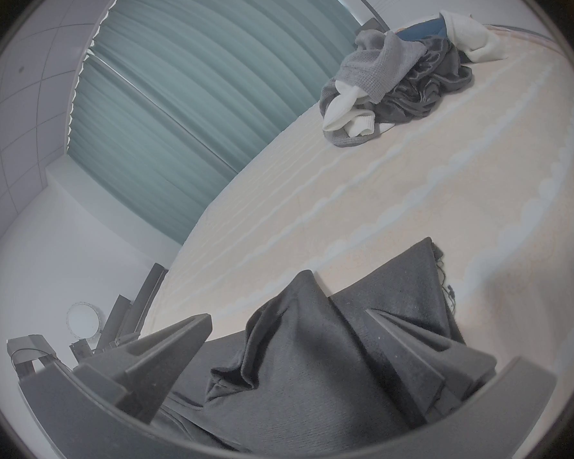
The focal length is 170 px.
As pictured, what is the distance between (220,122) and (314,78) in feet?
2.883

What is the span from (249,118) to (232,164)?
0.466 meters

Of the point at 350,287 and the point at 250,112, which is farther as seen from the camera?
the point at 250,112

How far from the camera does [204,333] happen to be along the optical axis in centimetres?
7.9

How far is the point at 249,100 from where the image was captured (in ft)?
3.791

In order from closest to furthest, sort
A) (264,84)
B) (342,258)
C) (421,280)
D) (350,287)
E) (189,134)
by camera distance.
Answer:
(421,280) → (350,287) → (342,258) → (264,84) → (189,134)

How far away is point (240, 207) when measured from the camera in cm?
50.8

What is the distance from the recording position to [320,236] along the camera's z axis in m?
0.177

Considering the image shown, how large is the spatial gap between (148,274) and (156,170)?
1.353 m

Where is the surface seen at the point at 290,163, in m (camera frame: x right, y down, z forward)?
(0.009, -0.171, 0.417)

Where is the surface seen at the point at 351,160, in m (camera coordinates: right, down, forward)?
(0.093, -0.098, 0.221)

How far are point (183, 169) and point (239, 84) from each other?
3.351 ft

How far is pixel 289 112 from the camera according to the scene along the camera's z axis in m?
1.228

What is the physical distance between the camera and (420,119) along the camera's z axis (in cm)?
16.2

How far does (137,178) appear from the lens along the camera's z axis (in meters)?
1.552

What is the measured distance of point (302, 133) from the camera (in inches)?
21.88

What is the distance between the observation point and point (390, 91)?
0.512 ft

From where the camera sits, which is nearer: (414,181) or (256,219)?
(414,181)

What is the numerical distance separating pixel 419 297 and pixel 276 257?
0.161m

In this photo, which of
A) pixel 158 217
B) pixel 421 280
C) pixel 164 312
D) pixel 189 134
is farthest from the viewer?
pixel 158 217

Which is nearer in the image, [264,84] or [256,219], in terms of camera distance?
[256,219]

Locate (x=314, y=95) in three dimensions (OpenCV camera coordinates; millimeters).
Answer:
(234, -1094, 1141)

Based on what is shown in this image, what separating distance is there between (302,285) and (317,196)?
0.439ft
